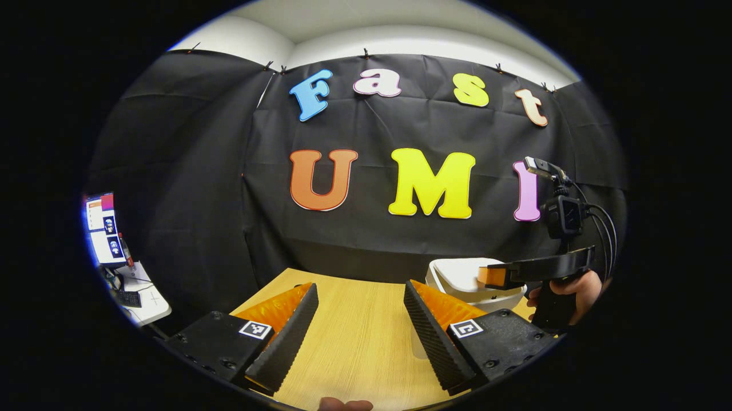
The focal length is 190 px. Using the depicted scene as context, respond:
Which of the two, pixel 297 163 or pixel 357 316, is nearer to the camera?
pixel 357 316

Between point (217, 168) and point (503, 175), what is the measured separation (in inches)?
49.09

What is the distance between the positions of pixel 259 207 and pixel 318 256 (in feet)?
1.25

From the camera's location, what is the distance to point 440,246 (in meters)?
0.71

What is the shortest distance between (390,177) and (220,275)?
3.096ft

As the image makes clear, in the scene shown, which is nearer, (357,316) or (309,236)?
(357,316)

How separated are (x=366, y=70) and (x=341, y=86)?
166 mm

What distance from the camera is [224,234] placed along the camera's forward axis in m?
0.67

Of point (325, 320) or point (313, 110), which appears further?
point (313, 110)

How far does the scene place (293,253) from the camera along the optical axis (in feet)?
2.60

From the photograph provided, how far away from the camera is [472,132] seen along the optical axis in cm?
63.8

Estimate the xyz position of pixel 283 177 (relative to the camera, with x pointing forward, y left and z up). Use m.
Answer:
(0.742, 0.354, 0.158)

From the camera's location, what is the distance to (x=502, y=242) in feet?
1.93

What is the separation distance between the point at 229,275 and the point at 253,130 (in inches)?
32.77

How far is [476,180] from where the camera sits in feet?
2.14

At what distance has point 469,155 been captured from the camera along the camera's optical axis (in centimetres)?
64.5

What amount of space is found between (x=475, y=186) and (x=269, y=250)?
1002mm

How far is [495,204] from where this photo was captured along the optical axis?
1.990ft

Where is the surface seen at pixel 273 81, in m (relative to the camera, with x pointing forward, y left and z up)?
(0.683, 0.510, 0.813)

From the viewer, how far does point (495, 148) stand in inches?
23.73

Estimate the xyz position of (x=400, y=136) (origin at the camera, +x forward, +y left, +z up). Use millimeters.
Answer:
(676, -146, 333)
